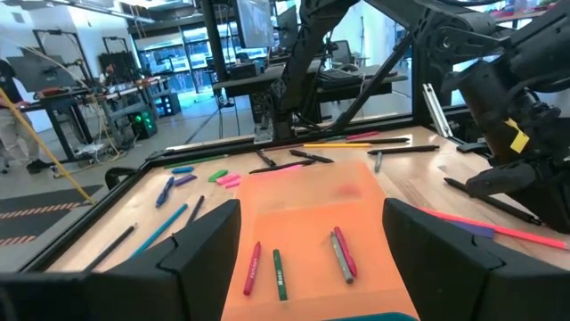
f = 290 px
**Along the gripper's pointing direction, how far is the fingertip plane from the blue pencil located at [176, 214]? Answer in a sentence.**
To be level with the blue pencil located at [176, 214], the gripper must still advance 34.0 cm.

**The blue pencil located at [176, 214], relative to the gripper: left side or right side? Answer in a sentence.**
Compared with the jaws, the blue pencil located at [176, 214] is off to the left.

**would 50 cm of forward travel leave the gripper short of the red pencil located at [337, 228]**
Nope.

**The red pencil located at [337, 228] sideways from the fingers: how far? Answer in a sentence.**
Measured left/right from the fingertips, the red pencil located at [337, 228] sits 5.6 cm to the right.

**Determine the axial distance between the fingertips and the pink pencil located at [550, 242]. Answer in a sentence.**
For the fingertips to be even with the pink pencil located at [550, 242], the arm must advance 16.8 cm.

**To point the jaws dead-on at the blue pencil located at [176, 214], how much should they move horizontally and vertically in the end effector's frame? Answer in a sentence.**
The alignment correction needed for the blue pencil located at [176, 214] in the end effector's frame is 20.3 cm to the left and 19.7 cm down.

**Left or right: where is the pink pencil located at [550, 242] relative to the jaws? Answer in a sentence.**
The pink pencil located at [550, 242] is positioned to the gripper's right.

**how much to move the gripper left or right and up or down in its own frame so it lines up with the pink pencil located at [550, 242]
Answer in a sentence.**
The sideways and vertical offset from the gripper's axis to the pink pencil located at [550, 242] is 27.7 cm to the right and 13.2 cm down.

